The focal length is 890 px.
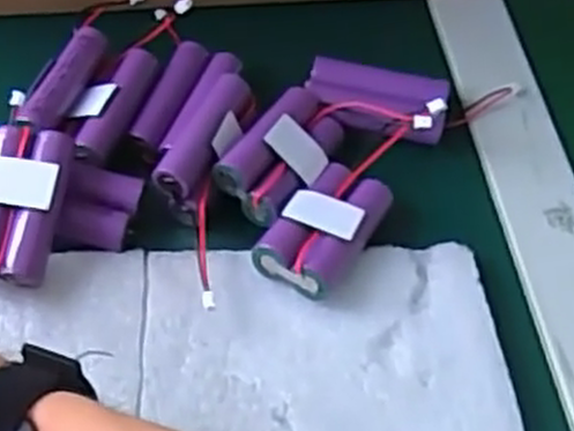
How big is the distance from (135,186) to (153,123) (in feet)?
0.118

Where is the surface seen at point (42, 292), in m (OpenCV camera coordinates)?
(-0.103, 0.033, 0.365)

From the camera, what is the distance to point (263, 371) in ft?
1.173

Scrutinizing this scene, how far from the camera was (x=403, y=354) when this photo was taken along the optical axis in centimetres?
37.0

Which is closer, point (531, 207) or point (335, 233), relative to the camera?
point (335, 233)

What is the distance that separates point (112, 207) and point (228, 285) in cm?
6.1

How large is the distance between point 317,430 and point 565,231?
15.8 centimetres

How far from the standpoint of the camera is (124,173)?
39.3 cm

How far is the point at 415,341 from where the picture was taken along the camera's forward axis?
375 millimetres

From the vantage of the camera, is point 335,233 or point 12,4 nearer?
point 335,233

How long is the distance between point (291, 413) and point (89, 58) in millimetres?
190

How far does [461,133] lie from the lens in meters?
0.453

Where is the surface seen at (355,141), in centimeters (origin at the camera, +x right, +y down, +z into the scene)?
(3.1, -3.5, 43.1)

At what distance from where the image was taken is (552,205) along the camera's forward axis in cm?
43.6

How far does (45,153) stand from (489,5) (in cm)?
27.5

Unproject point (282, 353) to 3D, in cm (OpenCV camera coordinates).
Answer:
(-0.3, 5.5, 36.3)

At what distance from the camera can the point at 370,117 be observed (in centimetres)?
42.8

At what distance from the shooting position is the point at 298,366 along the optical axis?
360 millimetres

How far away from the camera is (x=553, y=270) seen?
417 mm

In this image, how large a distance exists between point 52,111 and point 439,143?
18.6cm
